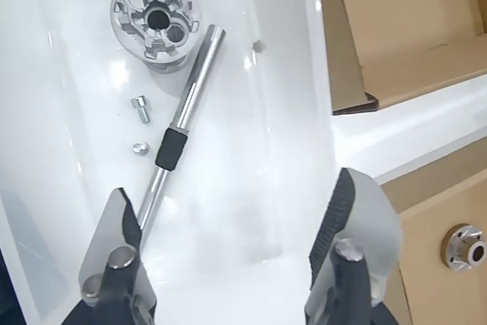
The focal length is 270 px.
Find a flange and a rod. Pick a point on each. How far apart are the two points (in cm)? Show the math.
Flange: at (461, 248), depth ≈ 29.7 cm
Rod: at (189, 99), depth ≈ 23.7 cm
Offset across the image ≈ 33.8 cm
Depth offset = 29.7 - 23.7 = 6.0 cm
Straight-line distance = sqrt(offset across the image^2 + depth offset^2) = sqrt(33.8^2 + 6.0^2) = 34.3 cm
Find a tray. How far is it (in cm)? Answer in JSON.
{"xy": [4, 61], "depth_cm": 20.7}
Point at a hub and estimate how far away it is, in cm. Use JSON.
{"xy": [154, 20], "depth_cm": 17.8}
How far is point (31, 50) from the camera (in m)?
0.212
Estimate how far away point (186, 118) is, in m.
0.239
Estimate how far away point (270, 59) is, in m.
0.243
